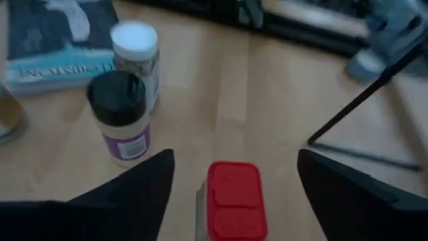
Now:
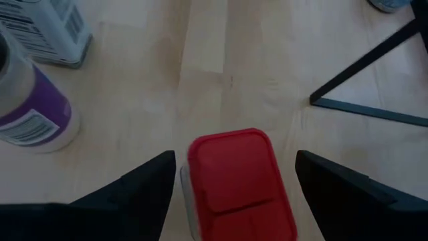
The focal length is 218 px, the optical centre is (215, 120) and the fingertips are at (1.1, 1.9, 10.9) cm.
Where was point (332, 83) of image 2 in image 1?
[322, 129]
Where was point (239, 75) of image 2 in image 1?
[256, 123]
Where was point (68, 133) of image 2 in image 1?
[148, 153]
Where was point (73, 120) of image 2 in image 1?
[151, 145]
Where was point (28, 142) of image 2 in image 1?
[130, 156]
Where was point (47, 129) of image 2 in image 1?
[141, 149]
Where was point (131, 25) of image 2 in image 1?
[183, 87]
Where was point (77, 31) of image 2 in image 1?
[156, 91]
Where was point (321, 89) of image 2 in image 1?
[316, 134]
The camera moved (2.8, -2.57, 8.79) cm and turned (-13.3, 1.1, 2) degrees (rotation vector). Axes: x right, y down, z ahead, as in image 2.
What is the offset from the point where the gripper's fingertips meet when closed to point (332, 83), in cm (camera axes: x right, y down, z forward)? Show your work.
In image 1: (322, 129)
Lens distortion: small
Corrected for the turn = (322, 129) rotated by (13.3, -1.1, -2) degrees = (318, 74)
Parallax in x = 318 - 332 = -14 px
Pixels from centre = 318 - 215 = 103 px
Depth = (focal length * move right - pixels from centre * move ahead) / parallax = (218 * 2.8 - 103 * 8.79) / (-14) = (610.4 - 905.37) / (-14) = -294.97 / (-14) = 21.1 cm
Right of the camera = (x - centre x) * depth / focal length = (332 - 215) * 21.1 / 218 = 11.3 cm
Down from the camera = (y - centre y) * depth / focal length = (83 - 120) * 21.1 / 218 = -3.6 cm
Offset = (right, down, depth) - fingertips = (11.3, -3.6, 21.1) - (1.1, 1.9, 10.9) = (10.2, -5.5, 10.2) cm
Between the fingers? no
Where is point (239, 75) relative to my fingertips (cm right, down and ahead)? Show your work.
In image 1: (256, 123)
Lens distortion: small
Corrected for the turn = (256, 123) rotated by (13.3, -1.1, -2) degrees = (252, 70)
Parallax in x = 252 - 239 = 13 px
Pixels from centre = 252 - 215 = 37 px
Depth = (focal length * move right - pixels from centre * move ahead) / parallax = (218 * 2.8 - 37 * 8.79) / 13 = (610.4 - 325.23) / 13 = 285.17 / 13 = 21.9 cm
Right of the camera = (x - centre x) * depth / focal length = (239 - 215) * 21.9 / 218 = 2.4 cm
Down from the camera = (y - centre y) * depth / focal length = (75 - 120) * 21.9 / 218 = -4.5 cm
Offset = (right, down, depth) - fingertips = (2.4, -4.5, 21.9) - (1.1, 1.9, 10.9) = (1.3, -6.4, 11.0) cm
Between the fingers? no
